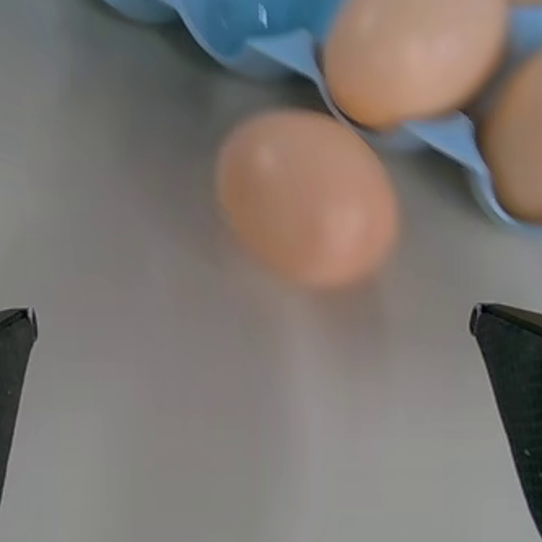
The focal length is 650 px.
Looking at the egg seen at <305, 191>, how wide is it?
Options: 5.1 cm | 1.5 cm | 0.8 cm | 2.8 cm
5.1 cm
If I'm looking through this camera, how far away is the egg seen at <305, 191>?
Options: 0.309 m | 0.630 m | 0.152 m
0.152 m
